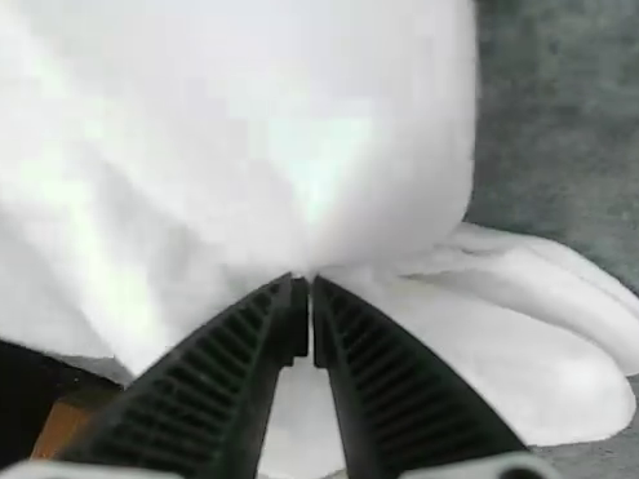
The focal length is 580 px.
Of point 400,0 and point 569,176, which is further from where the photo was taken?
point 569,176

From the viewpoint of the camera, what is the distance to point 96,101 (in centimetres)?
11.9

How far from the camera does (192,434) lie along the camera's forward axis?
3.49 inches

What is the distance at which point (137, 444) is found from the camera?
3.41 inches

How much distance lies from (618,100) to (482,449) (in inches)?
2.66

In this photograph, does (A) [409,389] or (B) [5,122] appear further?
(B) [5,122]

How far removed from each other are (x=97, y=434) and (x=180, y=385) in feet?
0.045

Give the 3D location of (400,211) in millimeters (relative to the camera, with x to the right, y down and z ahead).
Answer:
(18, -6, 127)

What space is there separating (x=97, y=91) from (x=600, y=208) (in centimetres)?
11.0

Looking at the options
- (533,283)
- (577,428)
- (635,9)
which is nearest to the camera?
(635,9)

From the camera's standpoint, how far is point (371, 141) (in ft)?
0.377

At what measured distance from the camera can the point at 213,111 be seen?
116mm

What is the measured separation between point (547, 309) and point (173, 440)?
0.098 metres

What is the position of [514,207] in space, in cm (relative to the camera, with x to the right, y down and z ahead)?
(4.4, -0.7, 13.2)

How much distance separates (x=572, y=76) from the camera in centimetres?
10.3

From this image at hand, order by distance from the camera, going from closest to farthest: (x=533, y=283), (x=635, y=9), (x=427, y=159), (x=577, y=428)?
1. (x=635, y=9)
2. (x=427, y=159)
3. (x=533, y=283)
4. (x=577, y=428)

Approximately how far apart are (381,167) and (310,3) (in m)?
0.035

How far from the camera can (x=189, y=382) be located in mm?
99

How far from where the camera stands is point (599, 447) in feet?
0.784

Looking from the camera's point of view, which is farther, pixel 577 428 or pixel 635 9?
pixel 577 428

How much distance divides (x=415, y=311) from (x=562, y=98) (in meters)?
0.063

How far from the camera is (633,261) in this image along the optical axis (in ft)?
0.464

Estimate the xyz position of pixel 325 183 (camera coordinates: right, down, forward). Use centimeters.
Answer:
(0.1, -1.2, 12.3)
